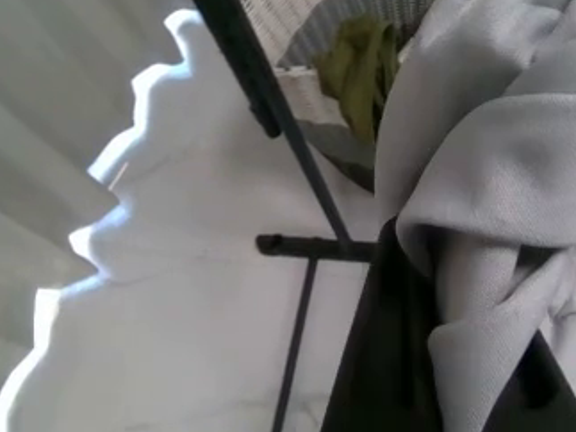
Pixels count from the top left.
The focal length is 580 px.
Compared with the spot at pixel (77, 245), is the spot at pixel (282, 116) closer to the camera?

Yes

distance from camera to the spot at pixel (16, 418)?

Around 1.26 m

How far away from the viewer does the spot at pixel (147, 373) sit?

Around 1.22 m

what is distance of the spot at pixel (243, 290) to the camera

Around 1.24 m

Camera distance of the spot at pixel (207, 418)?

Around 1.13 m

Depth of the spot at pixel (368, 204) from the viewer?

Around 1.23 m

